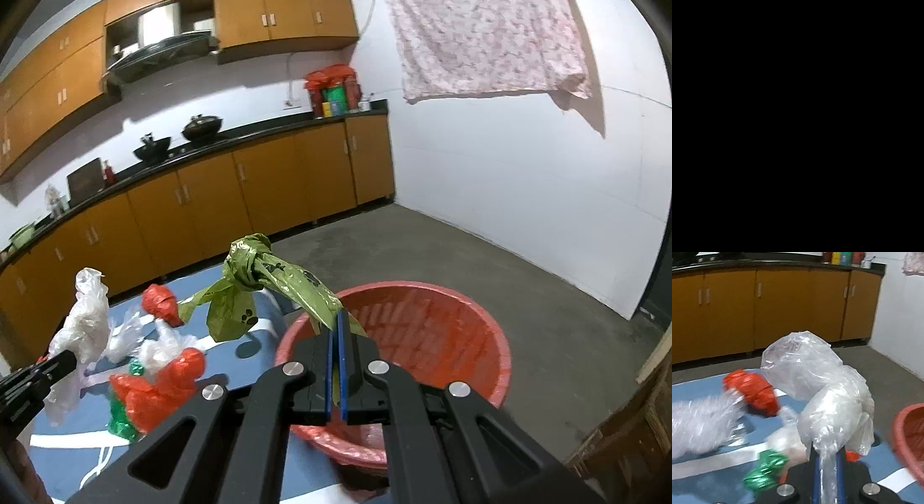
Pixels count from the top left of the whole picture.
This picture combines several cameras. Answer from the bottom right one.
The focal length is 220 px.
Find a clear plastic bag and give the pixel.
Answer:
(825, 384)

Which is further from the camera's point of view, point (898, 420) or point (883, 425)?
point (883, 425)

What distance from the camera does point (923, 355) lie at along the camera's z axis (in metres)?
1.529

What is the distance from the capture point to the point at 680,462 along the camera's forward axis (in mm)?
264

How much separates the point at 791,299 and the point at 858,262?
896mm

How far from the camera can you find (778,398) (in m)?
0.412

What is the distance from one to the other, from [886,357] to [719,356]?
1.489m

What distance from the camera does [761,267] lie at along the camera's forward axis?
55.30 inches

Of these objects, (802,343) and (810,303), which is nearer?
(802,343)

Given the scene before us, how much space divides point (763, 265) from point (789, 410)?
141.8 centimetres

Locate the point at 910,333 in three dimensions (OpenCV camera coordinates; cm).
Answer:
(92.7, -39.1, 161.7)

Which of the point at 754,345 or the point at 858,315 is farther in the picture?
the point at 858,315

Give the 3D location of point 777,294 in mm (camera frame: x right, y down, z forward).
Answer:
(-164, -629, 1556)

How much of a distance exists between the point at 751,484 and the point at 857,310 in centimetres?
191.2

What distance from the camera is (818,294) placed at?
5.496 ft

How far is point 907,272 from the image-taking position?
149.9 centimetres

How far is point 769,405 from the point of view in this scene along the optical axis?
0.354m

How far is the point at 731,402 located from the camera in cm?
29.8
